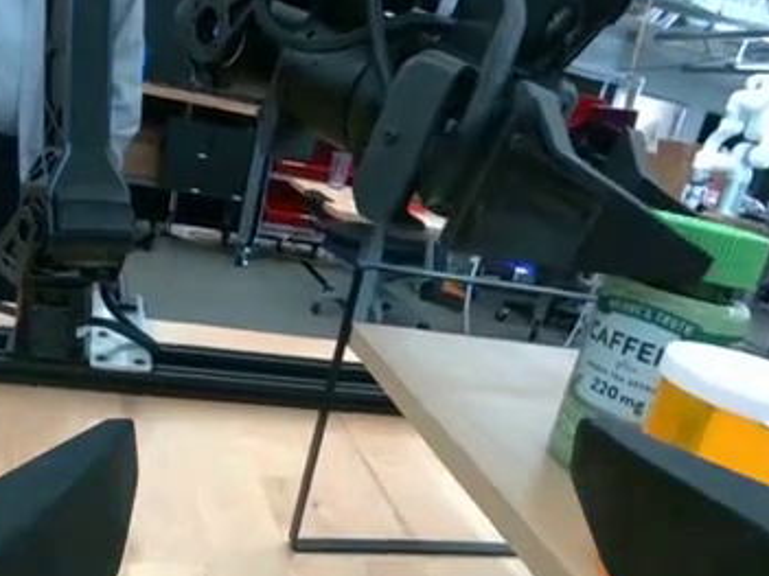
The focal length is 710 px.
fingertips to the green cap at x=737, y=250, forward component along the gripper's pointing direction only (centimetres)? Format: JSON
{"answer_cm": 12}
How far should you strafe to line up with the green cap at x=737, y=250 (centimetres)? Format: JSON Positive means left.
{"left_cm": -13}
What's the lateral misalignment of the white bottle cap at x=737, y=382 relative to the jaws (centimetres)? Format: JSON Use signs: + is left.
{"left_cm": -10}
